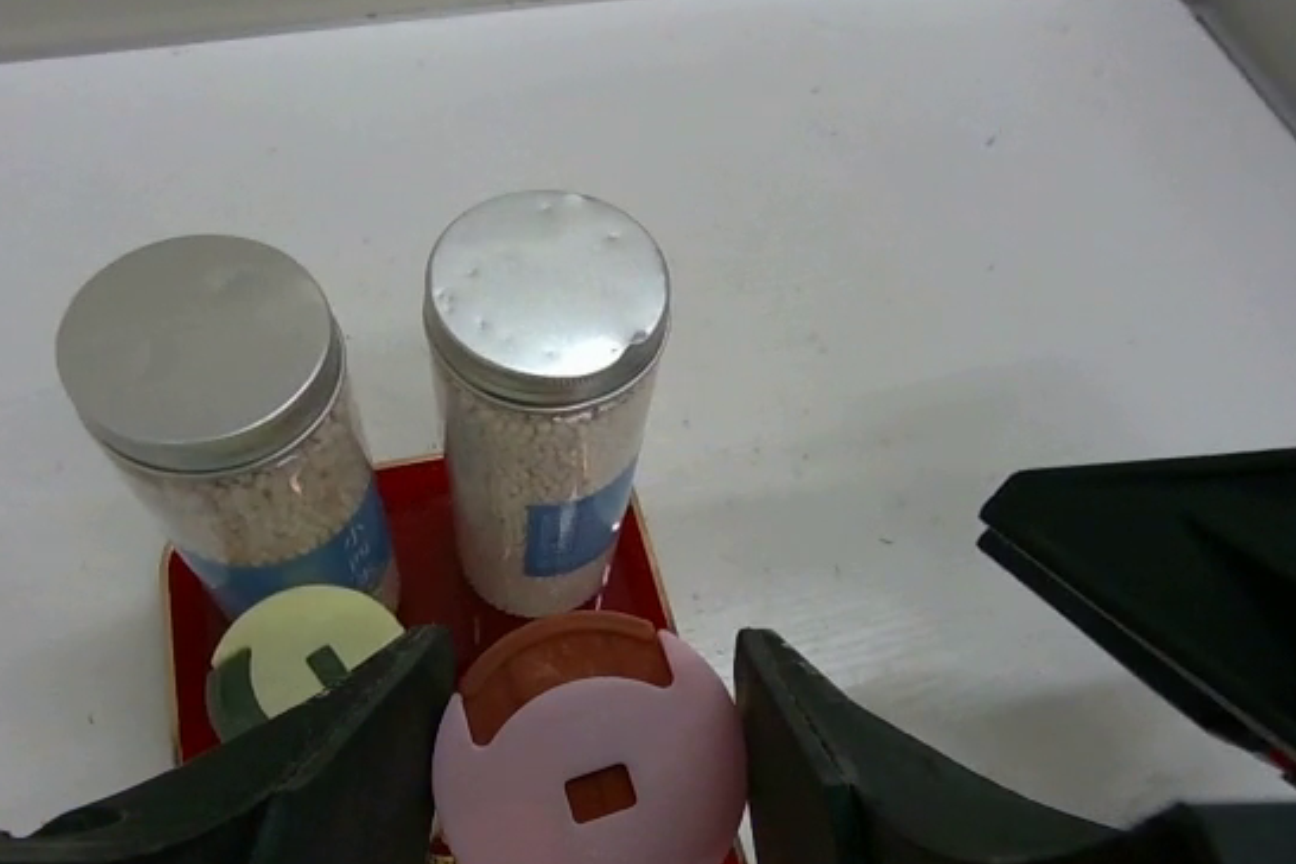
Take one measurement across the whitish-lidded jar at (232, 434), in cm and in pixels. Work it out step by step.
Physical size ≈ 5.2 cm
Edges: (115, 464), (353, 405)
Apparent size = √((353 - 115)² + (464 - 405)²) = 245 px
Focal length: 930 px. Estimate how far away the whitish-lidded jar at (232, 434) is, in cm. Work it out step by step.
Distance = focal length · physical size / apparent size = 930 · 5.2 / 245 = 19.7 cm
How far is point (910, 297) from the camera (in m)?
0.430
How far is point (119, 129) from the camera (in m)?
0.420
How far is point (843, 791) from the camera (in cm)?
8.2
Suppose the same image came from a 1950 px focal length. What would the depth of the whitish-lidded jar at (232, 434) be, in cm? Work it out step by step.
Distance = focal length · physical size / apparent size = 1950 · 5.2 / 245 = 41.4 cm
